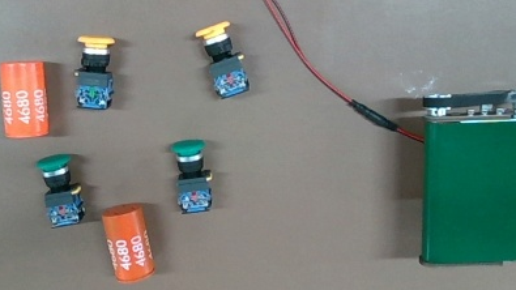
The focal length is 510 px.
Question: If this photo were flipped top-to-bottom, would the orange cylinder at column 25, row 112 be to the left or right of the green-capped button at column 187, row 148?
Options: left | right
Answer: left

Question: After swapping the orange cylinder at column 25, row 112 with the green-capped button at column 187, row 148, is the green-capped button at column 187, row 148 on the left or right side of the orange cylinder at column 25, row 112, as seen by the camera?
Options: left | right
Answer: left

